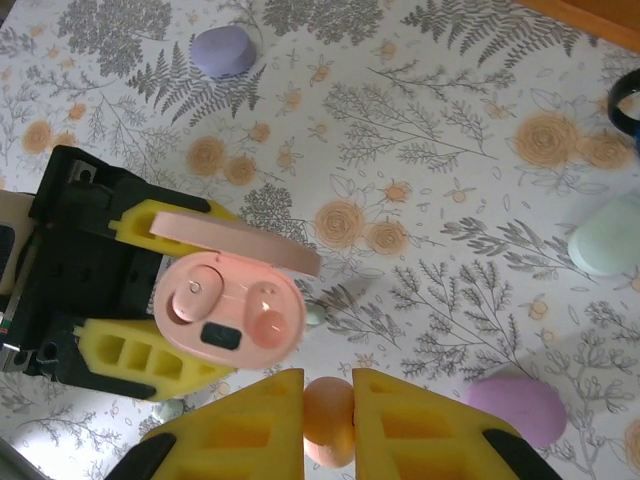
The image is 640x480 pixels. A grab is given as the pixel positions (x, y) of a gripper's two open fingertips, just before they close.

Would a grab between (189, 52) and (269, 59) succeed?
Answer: Yes

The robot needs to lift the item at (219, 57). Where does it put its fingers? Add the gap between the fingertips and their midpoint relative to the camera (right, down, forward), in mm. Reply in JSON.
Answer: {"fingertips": [[192, 79], [266, 61]], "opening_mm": 77, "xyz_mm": [-91, -163, 376]}

